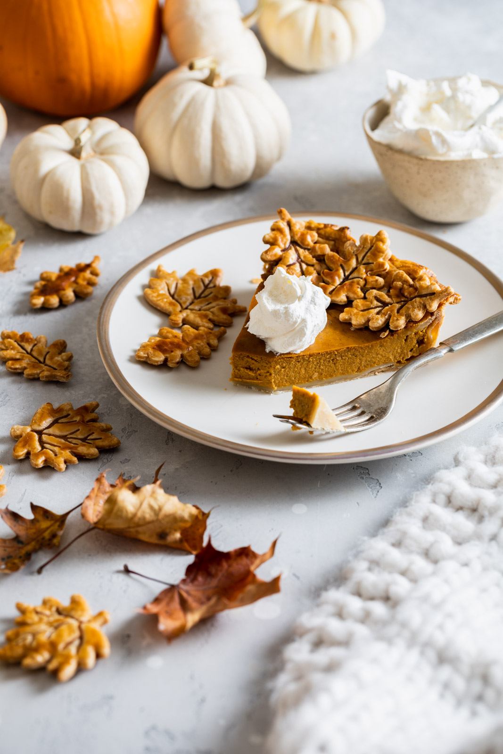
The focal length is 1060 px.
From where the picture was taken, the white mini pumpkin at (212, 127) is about 66 cm away.
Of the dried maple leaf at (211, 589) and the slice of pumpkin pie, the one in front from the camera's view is the dried maple leaf.
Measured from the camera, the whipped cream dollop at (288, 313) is 51 cm away.
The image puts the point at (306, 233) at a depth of 57 cm.
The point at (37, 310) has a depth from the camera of 60 cm.
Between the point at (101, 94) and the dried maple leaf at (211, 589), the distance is 43 cm.
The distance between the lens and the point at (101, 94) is 75 cm.
